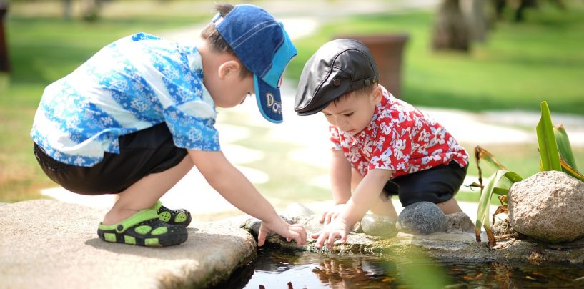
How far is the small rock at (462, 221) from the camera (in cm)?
293.2
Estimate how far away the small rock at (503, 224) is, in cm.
286.0
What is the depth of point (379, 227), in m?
2.891
